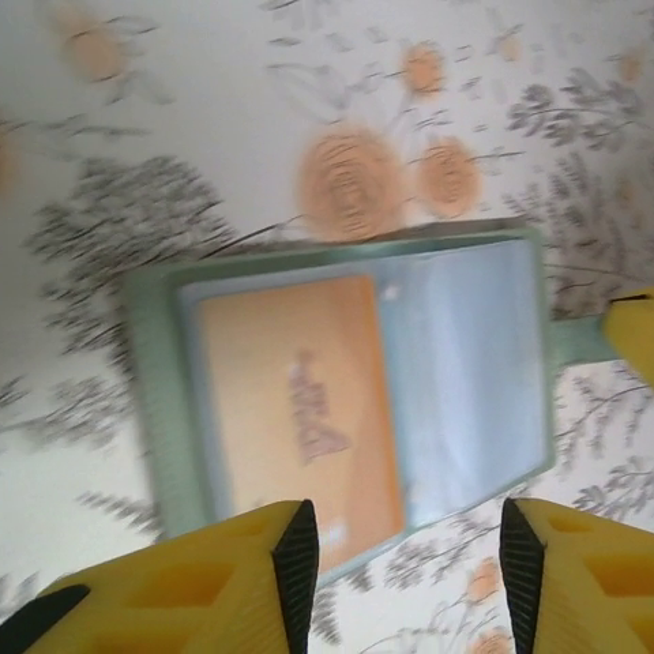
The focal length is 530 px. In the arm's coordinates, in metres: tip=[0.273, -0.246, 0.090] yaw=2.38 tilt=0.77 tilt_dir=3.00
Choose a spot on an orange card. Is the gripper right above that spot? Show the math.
Orange card: at (296, 374)
Where the gripper would land: (250, 444)
Offset right in the picture ≈ 0.013 m
Offset up in the picture ≈ 0.019 m
Picture right, in the arm's axes = (cos(yaw), sin(yaw)) = (cos(2.38), sin(2.38)) = (-0.724, 0.690)
Picture up, in the arm's axes = (-sin(yaw), cos(yaw)) = (-0.690, -0.724)
Move = offset right × picture right + offset up × picture up = 0.013 × (-0.724, 0.690) + 0.019 × (-0.690, -0.724) = (-0.023, -0.005) m
Goal = tip + move = (0.273, -0.246) + (-0.023, -0.005) = (0.250, -0.251) m
Distance to move = √((-0.023)² + (-0.005)²) = 0.024 m
Lined up (within 0.02 m)? 0.024 ≥ 0.02, so no
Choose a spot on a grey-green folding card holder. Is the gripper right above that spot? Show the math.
Grey-green folding card holder: at (157, 327)
Where the gripper would land: (250, 444)
Offset right in the picture ≈ -0.024 m
Offset up in the picture ≈ 0.034 m
Picture right, in the arm's axes = (cos(yaw), sin(yaw)) = (cos(2.38), sin(2.38)) = (-0.724, 0.690)
Picture up, in the arm's axes = (-sin(yaw), cos(yaw)) = (-0.690, -0.724)
Move = offset right × picture right + offset up × picture up = -0.024 × (-0.724, 0.690) + 0.034 × (-0.690, -0.724) = (-0.006, -0.041) m
Goal = tip + move = (0.273, -0.246) + (-0.006, -0.041) = (0.267, -0.287) m
Distance to move = √((-0.006)² + (-0.041)²) = 0.041 m
Lined up (within 0.02 m)? 0.041 ≥ 0.02, so no
